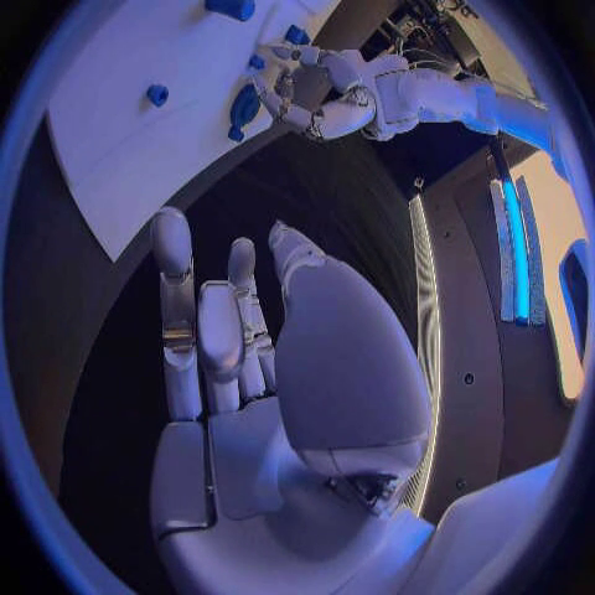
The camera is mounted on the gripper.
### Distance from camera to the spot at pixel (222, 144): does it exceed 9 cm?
Yes.

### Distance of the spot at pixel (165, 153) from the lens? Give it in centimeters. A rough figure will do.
Maybe 12 cm.

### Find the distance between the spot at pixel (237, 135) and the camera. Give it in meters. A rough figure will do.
Its depth is about 0.21 m.

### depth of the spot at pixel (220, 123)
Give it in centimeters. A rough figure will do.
That's 17 cm.

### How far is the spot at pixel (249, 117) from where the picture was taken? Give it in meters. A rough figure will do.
That's 0.20 m.

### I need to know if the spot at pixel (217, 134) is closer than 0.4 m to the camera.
Yes.

